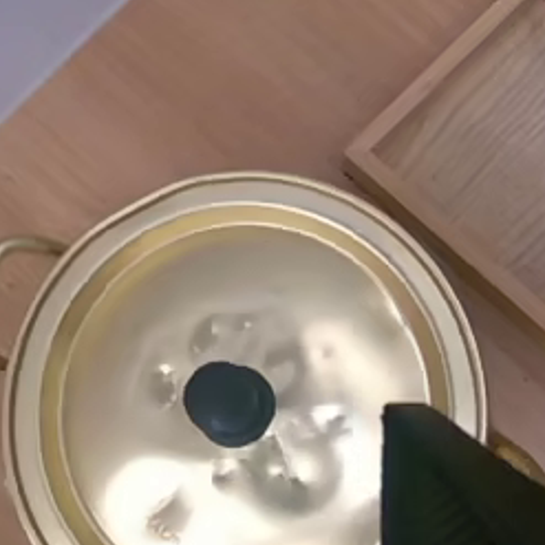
Compared to 1.7 in, is the black knob wider?
No
When you look at this photo, can you tell me which of the two, the lid or the wooden tray, is positioned farther away from the camera that took it?
The wooden tray
